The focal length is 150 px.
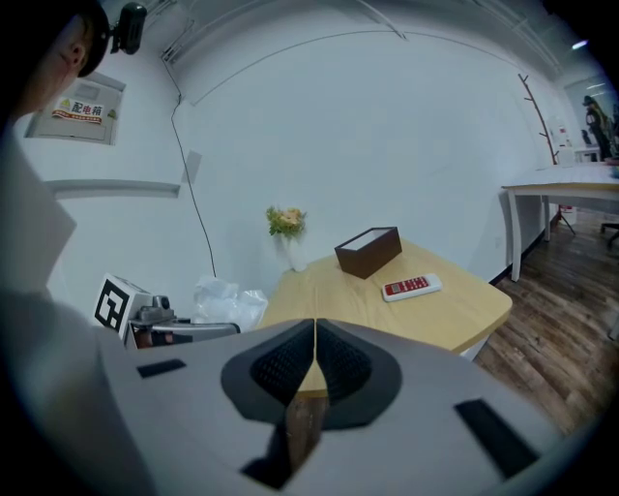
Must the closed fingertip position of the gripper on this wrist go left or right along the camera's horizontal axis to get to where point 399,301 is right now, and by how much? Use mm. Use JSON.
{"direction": "right", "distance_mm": 201}

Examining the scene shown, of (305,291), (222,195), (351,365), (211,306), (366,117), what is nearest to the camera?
(351,365)

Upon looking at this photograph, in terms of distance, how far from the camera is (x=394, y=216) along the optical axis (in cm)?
65.6

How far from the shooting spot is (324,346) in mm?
89

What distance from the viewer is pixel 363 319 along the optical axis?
28.9 centimetres

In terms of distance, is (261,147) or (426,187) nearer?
(426,187)

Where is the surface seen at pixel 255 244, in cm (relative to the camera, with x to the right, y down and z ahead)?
(-30.8, -1.1, 78.5)

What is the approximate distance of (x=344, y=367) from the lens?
0.07 m

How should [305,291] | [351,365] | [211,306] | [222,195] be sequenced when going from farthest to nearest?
[222,195]
[305,291]
[211,306]
[351,365]

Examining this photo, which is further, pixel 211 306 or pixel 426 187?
pixel 426 187

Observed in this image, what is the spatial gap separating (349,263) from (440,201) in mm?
637

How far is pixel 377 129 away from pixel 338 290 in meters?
0.77

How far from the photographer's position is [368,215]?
0.68 m

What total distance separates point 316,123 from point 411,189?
58.0 cm

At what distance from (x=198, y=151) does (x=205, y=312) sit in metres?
1.09

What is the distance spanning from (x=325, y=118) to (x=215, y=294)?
858mm

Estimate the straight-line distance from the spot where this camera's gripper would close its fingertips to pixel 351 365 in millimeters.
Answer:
52

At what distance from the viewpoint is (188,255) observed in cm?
74.4

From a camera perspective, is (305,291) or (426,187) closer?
(305,291)

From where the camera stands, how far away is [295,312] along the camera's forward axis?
0.41 meters

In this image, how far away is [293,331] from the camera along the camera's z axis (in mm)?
84

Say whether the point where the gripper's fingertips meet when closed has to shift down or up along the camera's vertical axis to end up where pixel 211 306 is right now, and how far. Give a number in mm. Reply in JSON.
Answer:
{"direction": "down", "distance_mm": 23}

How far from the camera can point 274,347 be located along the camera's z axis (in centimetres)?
6.3

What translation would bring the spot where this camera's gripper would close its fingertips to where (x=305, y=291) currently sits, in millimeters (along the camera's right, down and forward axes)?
(-14, 106, 401)

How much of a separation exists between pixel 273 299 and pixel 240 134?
0.91 meters

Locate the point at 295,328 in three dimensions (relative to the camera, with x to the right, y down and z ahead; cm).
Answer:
(-1.0, 5.4, 8.8)

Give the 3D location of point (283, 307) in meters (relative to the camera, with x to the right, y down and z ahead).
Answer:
(-0.090, 0.202, 0.459)
